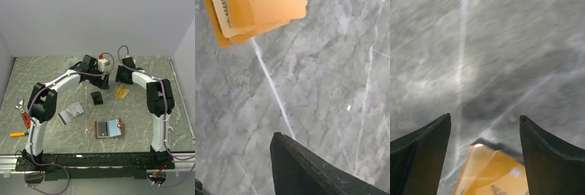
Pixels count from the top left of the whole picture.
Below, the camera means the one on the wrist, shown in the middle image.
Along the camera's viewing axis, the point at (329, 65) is 0.29m out.
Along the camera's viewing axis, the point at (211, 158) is 0.24m out.
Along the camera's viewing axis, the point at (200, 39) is 0.23m out.
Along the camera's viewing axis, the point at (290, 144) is 0.13m out.
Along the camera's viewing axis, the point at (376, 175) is 0.32m out.
